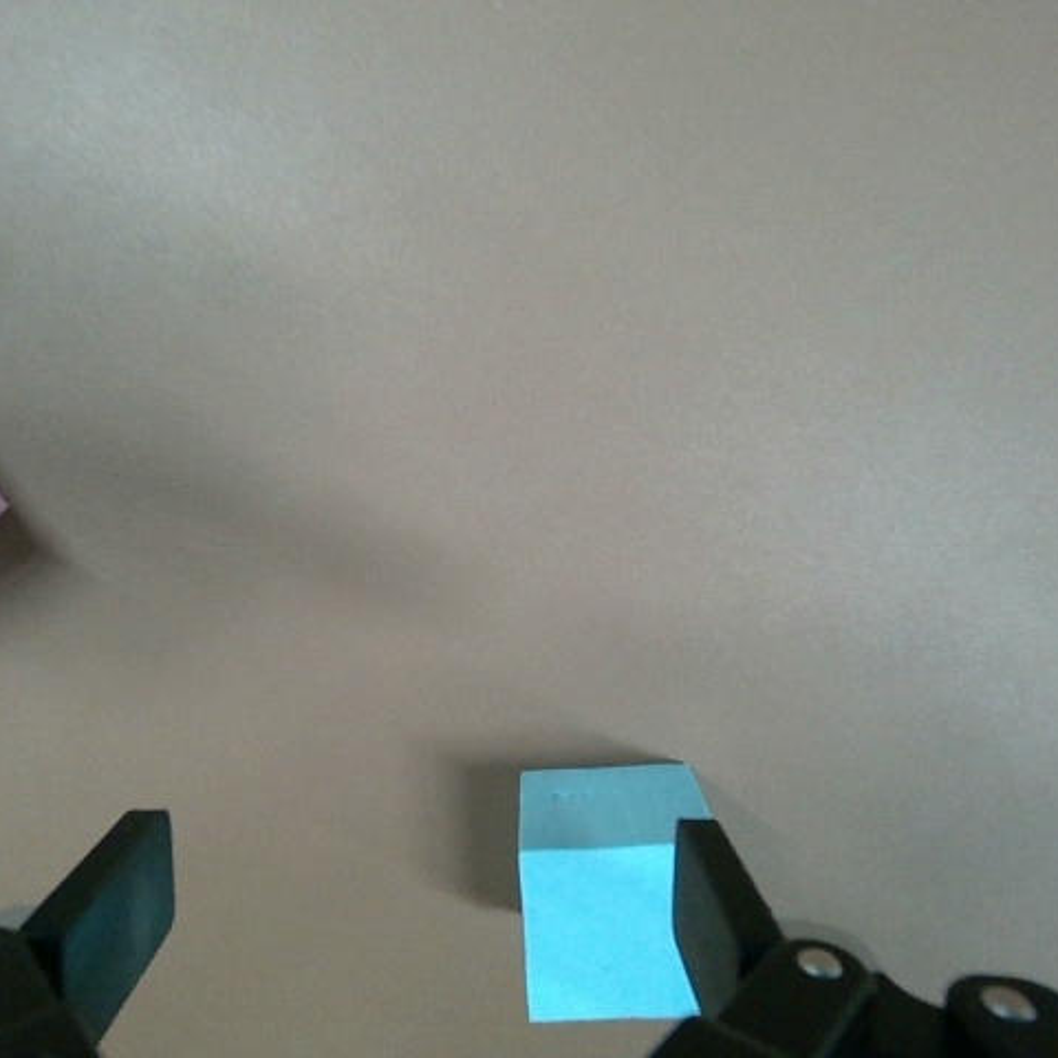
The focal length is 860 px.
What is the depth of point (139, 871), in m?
0.135
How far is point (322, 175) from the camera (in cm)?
28.6
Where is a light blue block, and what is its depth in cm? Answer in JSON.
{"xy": [596, 825], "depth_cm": 26.8}
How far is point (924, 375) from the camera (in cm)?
28.5
